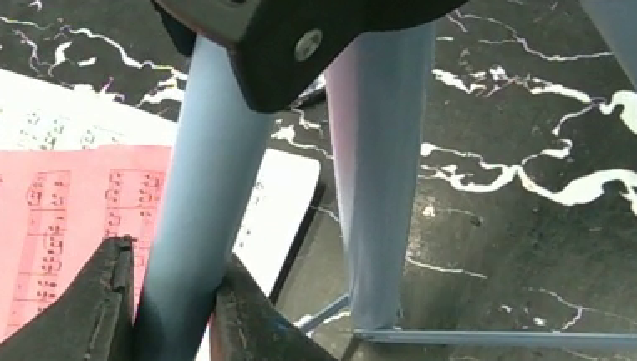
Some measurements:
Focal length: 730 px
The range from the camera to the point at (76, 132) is 0.39 metres.
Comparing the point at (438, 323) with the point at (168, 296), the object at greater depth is the point at (438, 323).
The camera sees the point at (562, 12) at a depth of 0.39 metres.
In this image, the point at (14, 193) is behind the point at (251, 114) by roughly 0.28 metres.
